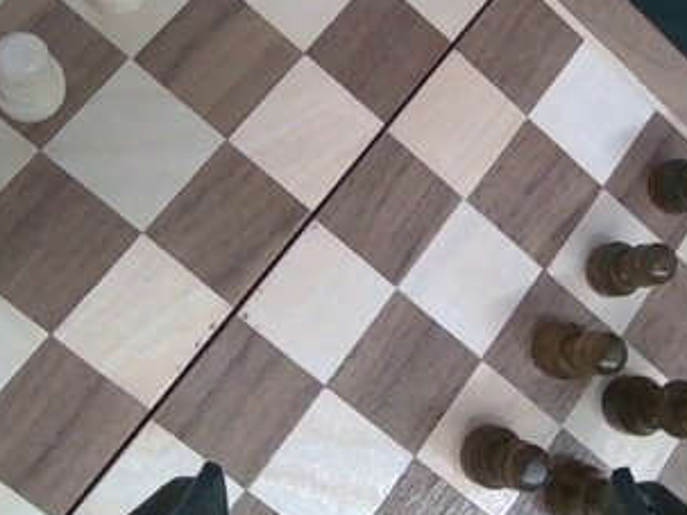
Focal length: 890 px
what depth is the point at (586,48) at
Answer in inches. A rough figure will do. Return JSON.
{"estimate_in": 10}

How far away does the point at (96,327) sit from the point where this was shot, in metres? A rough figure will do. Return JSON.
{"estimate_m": 0.21}

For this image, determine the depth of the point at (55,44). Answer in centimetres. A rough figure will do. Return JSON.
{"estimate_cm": 21}

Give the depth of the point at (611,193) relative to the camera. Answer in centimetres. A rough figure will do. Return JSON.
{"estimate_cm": 25}

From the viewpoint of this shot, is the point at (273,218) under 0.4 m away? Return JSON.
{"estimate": true}

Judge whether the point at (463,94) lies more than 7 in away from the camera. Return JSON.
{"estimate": true}

